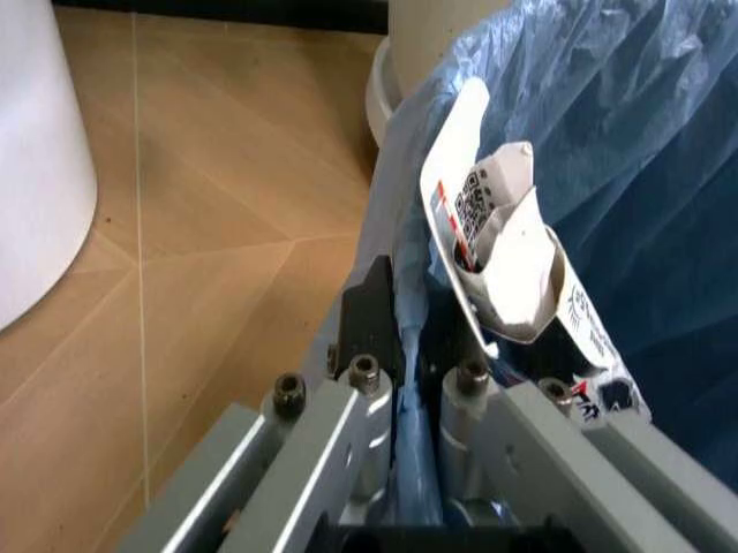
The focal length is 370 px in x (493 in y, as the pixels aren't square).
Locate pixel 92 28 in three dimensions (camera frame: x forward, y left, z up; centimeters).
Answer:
(62.5, 47.1, 32.2)

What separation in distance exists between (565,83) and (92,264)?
1.677ft

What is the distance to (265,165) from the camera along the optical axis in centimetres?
59.6

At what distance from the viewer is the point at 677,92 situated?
15.4cm

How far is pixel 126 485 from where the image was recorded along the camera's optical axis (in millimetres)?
359

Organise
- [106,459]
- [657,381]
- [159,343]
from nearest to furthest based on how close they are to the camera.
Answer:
[657,381], [106,459], [159,343]

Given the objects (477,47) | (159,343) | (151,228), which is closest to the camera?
(477,47)

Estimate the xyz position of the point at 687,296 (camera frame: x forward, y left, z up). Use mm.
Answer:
(181, -158, -7)

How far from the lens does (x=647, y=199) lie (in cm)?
17.8

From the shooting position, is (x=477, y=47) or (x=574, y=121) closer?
(x=477, y=47)

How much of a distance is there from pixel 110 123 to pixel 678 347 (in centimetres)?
68.0

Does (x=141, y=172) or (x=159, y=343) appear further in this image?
(x=141, y=172)

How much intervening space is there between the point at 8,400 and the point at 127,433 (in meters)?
0.112

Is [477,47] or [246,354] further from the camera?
[246,354]

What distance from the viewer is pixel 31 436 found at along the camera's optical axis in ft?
1.162

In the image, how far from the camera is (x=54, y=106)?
1.185ft

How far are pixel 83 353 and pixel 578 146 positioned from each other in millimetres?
481

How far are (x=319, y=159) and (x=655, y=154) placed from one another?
1.726ft

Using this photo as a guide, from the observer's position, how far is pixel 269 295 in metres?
0.495

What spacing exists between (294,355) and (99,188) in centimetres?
31.6

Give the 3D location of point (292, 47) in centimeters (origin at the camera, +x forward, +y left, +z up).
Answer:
(76.3, 15.6, 35.8)

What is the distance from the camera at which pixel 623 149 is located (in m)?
0.171

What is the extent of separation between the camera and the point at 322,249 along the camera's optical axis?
1.814 feet
